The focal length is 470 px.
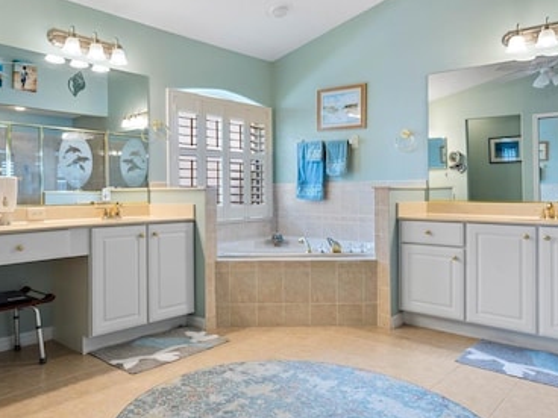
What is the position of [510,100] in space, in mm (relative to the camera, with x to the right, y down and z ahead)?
(1769, -844, 3771)

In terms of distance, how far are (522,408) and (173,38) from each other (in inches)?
148

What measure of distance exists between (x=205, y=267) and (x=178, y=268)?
206 millimetres

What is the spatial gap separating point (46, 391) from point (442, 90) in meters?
3.74

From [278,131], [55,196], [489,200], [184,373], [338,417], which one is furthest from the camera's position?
[278,131]

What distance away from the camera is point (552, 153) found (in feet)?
11.7

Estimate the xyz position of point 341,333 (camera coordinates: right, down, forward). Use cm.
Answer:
(44, 90, 348)

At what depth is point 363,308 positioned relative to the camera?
3.71 m

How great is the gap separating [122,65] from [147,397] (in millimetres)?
2582

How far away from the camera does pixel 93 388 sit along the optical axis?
2484 mm

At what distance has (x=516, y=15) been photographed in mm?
3761

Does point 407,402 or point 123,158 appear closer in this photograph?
point 407,402

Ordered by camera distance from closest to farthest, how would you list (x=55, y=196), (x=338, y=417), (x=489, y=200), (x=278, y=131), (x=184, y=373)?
(x=338, y=417) < (x=184, y=373) < (x=55, y=196) < (x=489, y=200) < (x=278, y=131)

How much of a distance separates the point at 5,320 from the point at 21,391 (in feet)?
2.60

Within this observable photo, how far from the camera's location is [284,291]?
3669 mm

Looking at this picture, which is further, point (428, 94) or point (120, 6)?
point (428, 94)

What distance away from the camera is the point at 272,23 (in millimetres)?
4495

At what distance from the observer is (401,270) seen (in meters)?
3.75

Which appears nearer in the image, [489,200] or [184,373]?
[184,373]

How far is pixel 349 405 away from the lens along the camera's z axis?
2349 millimetres

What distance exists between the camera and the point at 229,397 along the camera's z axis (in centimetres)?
239

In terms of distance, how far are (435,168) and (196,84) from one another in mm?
2334

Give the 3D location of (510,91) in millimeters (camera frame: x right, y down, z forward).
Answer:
(1767, -914, 3763)
